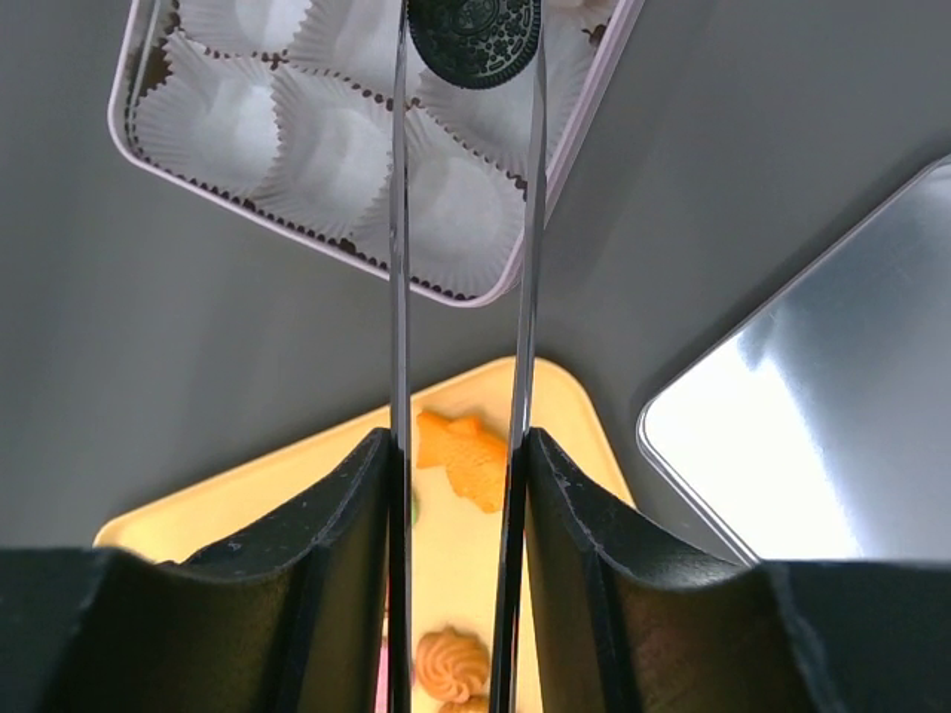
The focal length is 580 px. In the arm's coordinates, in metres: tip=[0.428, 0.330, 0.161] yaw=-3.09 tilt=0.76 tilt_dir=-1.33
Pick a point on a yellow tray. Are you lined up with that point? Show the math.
Yellow tray: at (453, 575)
Going straight down, the gripper lands at: (513, 369)
Offset right in the image ~ -0.032 m
Offset up in the image ~ -0.113 m
Image right, in the arm's axes = (cos(yaw), sin(yaw)) = (cos(-3.09), sin(-3.09)) = (-0.999, -0.052)
Image up, in the arm's axes = (-sin(yaw), cos(yaw)) = (0.052, -0.999)
Move = offset right * image right + offset up * image up = -0.032 * (-0.999, -0.052) + (-0.113) * (0.052, -0.999) = (0.026, 0.115) m
Goal = tip + move = (0.428, 0.330) + (0.026, 0.115) = (0.454, 0.445) m
Distance to move = sqrt(0.026**2 + 0.115**2) = 0.118 m
Lined up (within 0.02 m)? 0.118 >= 0.02, so no
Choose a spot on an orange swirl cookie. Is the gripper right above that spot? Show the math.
Orange swirl cookie: at (450, 657)
Going straight down, the gripper lands at: (513, 369)
Offset right in the image ~ -0.032 m
Offset up in the image ~ -0.157 m
Image right, in the arm's axes = (cos(yaw), sin(yaw)) = (cos(-3.09), sin(-3.09)) = (-0.999, -0.052)
Image up, in the arm's axes = (-sin(yaw), cos(yaw)) = (0.052, -0.999)
Move = offset right * image right + offset up * image up = -0.032 * (-0.999, -0.052) + (-0.157) * (0.052, -0.999) = (0.024, 0.159) m
Goal = tip + move = (0.428, 0.330) + (0.024, 0.159) = (0.452, 0.489) m
Distance to move = sqrt(0.024**2 + 0.159**2) = 0.161 m
Lined up (within 0.02 m)? 0.161 >= 0.02, so no
